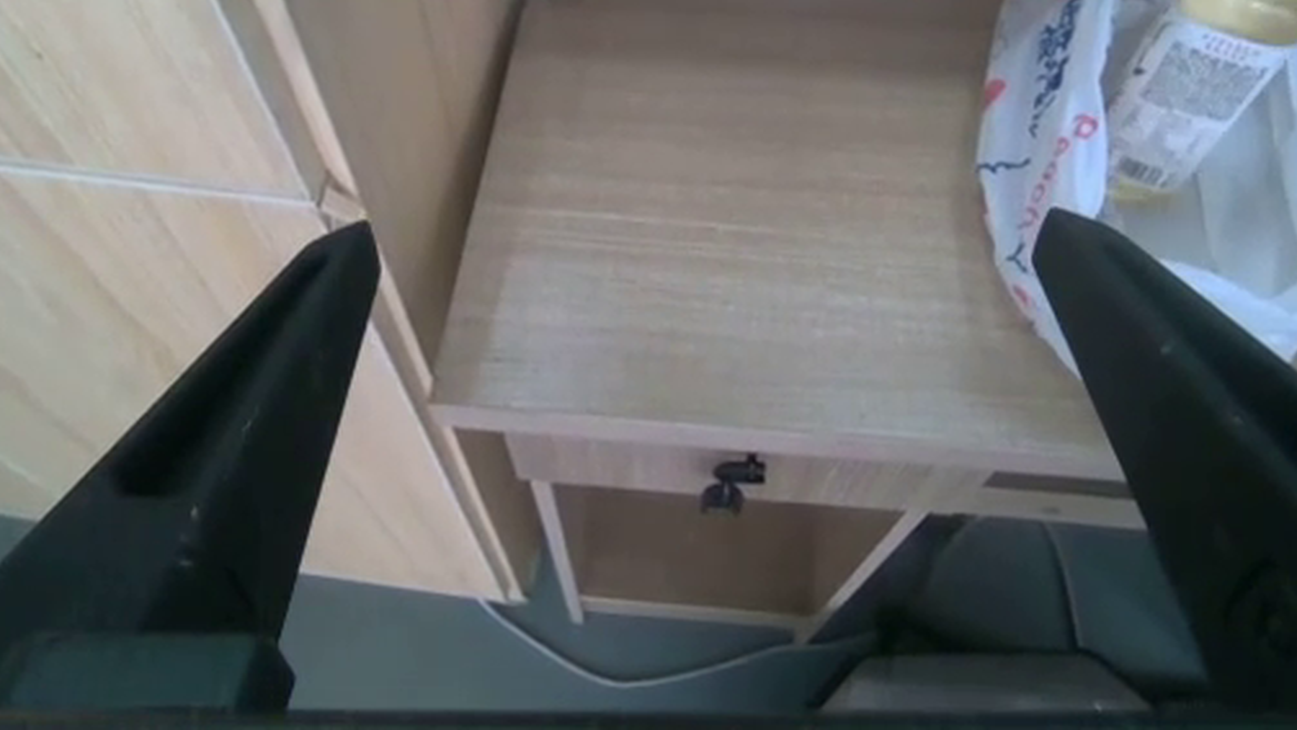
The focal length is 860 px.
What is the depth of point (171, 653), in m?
0.066
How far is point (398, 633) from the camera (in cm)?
103.3
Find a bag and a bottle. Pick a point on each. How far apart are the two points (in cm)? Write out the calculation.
Bag: pixel (1257, 236), depth: about 47.0 cm
Bottle: pixel (1210, 55), depth: about 41.8 cm
Difference across the image: about 10.6 cm
Depth difference = 47.0 - 41.8 = 5.2 cm
Total distance = sqrt(difference across the image^2 + depth difference^2) = sqrt(10.6^2 + 5.2^2) = 11.8 cm
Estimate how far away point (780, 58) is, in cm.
57.5
